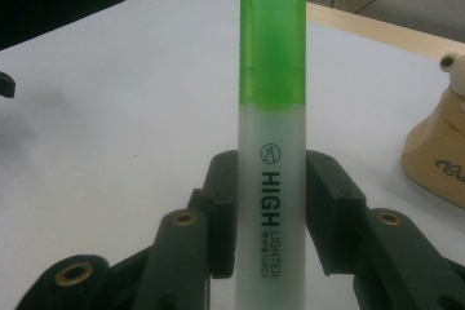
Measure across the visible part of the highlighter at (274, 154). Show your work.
Physical size ≈ 2.0 cm
Endpoints: (238, 154), (305, 155)
Apparent size = √((305 − 238)² + (155 − 154)²) = 67 px
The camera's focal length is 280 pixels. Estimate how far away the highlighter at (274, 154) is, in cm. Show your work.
Distance = focal length × physical size / apparent size = 280 × 2.0 / 67 = 8.4 cm
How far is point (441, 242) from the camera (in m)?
0.184
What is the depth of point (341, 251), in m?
0.072
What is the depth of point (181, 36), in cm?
39.5
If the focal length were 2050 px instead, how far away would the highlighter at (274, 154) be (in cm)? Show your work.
Distance = focal length × physical size / apparent size = 2050 × 2.0 / 67 = 61.2 cm
